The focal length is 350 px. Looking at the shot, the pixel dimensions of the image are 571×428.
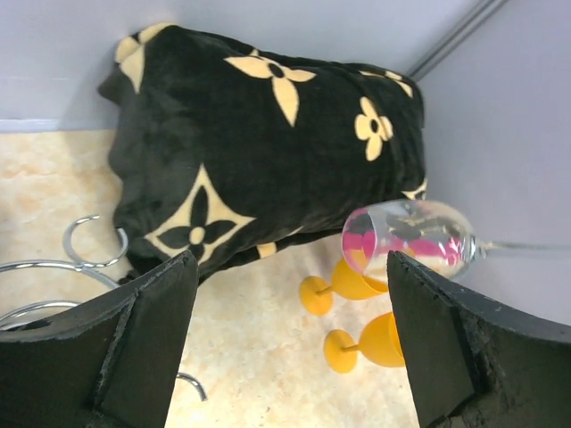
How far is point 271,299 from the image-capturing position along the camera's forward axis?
0.60 metres

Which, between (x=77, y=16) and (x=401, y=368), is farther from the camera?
(x=401, y=368)

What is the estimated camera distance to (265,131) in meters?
0.47

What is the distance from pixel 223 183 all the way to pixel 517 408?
16.37 inches

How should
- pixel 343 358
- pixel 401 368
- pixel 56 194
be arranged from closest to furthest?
pixel 56 194
pixel 343 358
pixel 401 368

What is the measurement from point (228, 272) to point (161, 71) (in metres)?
0.32

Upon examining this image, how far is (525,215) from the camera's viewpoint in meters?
0.75

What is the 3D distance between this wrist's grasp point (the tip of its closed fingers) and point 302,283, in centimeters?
51.3

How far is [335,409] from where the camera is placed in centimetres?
57.8

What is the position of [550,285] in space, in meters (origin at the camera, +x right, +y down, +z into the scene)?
(0.557, 0.152, 0.735)

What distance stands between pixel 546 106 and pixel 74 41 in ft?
2.69

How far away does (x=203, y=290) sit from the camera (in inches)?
21.62

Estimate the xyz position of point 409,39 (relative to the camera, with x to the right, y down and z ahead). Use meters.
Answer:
(0.261, -0.381, 0.753)

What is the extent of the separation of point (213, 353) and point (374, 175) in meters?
0.40

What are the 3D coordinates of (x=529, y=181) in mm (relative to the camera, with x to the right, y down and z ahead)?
(505, -70, 727)

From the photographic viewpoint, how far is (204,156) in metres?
0.44

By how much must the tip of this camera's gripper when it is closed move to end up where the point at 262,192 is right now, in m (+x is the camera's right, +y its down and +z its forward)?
(-0.038, -0.050, 0.331)

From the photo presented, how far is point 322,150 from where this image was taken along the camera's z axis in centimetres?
53.0

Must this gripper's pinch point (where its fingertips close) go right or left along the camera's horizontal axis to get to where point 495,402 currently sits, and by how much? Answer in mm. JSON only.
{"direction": "right", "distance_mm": 41}

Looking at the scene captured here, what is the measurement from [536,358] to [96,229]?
0.55 metres

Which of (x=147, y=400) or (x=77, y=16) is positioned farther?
(x=77, y=16)

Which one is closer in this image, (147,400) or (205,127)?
(147,400)

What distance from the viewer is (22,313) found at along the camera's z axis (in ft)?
1.37

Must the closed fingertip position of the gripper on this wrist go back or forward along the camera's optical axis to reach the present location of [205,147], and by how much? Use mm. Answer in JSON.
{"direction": "forward", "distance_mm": 294}

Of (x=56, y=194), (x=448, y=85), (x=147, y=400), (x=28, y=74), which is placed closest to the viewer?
(x=147, y=400)

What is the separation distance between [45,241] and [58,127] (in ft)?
0.63

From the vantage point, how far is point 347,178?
1.903ft
